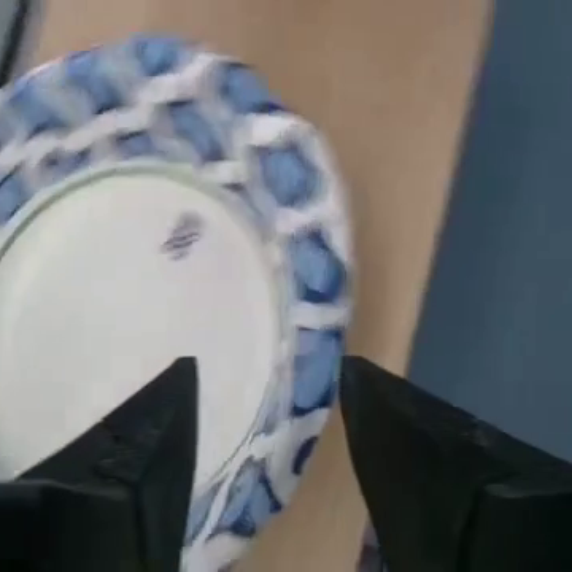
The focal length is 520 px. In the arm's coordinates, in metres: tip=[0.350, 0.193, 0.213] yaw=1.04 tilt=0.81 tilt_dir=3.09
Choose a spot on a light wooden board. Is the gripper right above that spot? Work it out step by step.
Light wooden board: pixel (367, 62)
Spot straight below the gripper: (293, 390)
Error right in the image ≈ 0.023 m
Error up in the image ≈ 0.113 m
Image right, in the arm's axes = (cos(yaw), sin(yaw)) = (cos(1.04), sin(1.04)) = (0.506, 0.862)
Image up, in the arm's axes = (-sin(yaw), cos(yaw)) = (-0.862, 0.506)
Move = error right · image right + error up · image up = 0.023 · (0.506, 0.862) + 0.113 · (-0.862, 0.506) = (-0.086, 0.077) m
Target = tip + move = (0.350, 0.193) + (-0.086, 0.077) = (0.264, 0.270) m
Length of the move = √((-0.086)² + 0.077²) = 0.115 m
Lined up (within 0.02 m)? 0.115 ≥ 0.02, so no
